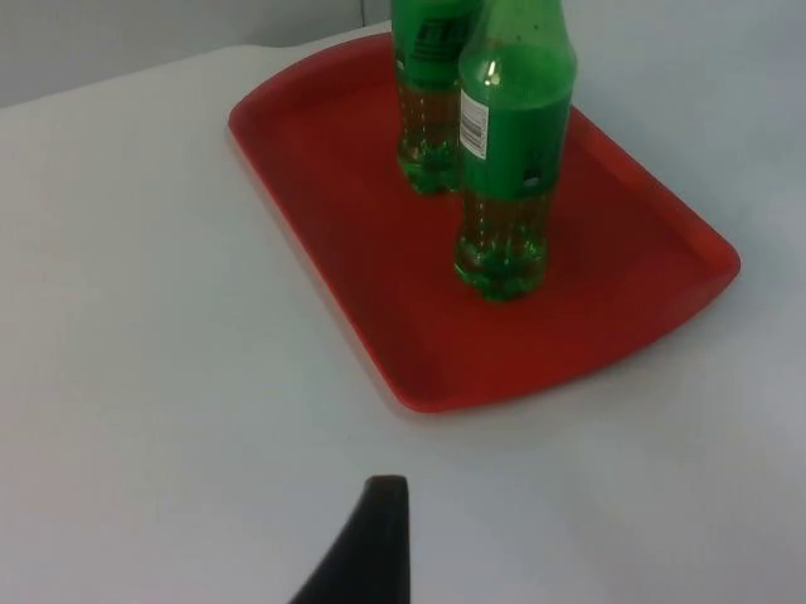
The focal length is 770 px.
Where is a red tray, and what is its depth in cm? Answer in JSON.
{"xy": [636, 264], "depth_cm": 53.3}
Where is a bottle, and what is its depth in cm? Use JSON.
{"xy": [519, 57], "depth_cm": 39.3}
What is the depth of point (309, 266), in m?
0.542
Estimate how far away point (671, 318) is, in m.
0.490
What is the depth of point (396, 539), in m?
0.090
